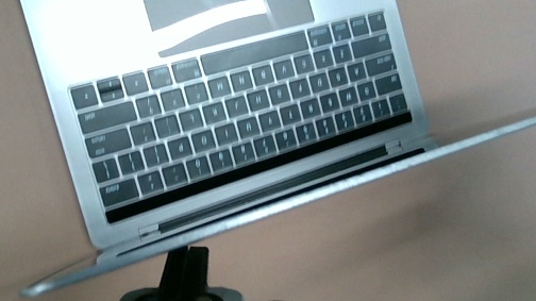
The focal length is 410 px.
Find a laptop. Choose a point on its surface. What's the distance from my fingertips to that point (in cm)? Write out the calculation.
Where the fingertips would meet: at (189, 270), depth ~ 16.4 cm
Laptop: at (227, 70), depth ~ 32.9 cm
Forward = object depth - fingertip depth = 32.9 - 16.4 = 16.5 cm
Right of the fingertips ~ 2.0 cm
Down from the fingertips ~ -9.8 cm
Straight-line distance = sqrt(forward**2 + right**2 + down**2) = sqrt(16.5**2 + 2.0**2 + (-9.8)**2) = 19.3 cm
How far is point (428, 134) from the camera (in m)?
0.38
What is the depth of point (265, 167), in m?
0.34
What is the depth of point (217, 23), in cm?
32.8
